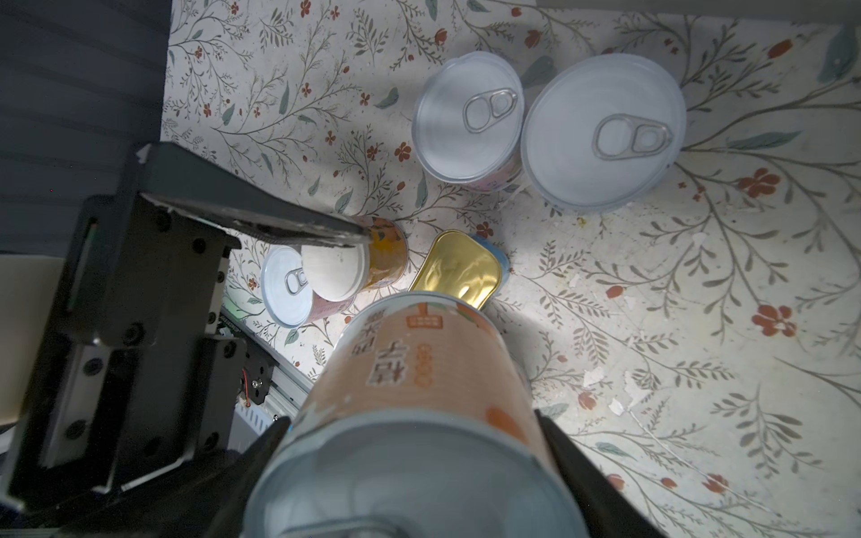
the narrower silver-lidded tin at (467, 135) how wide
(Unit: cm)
7.3 cm.
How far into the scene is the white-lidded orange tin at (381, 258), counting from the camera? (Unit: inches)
9.7 in.
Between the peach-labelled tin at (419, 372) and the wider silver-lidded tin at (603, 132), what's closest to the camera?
The peach-labelled tin.
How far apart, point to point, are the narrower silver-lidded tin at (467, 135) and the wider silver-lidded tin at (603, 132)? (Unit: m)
0.075 m.
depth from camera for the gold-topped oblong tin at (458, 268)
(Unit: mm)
216 mm.
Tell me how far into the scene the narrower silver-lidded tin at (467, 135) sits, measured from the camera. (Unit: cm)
19.4 cm.
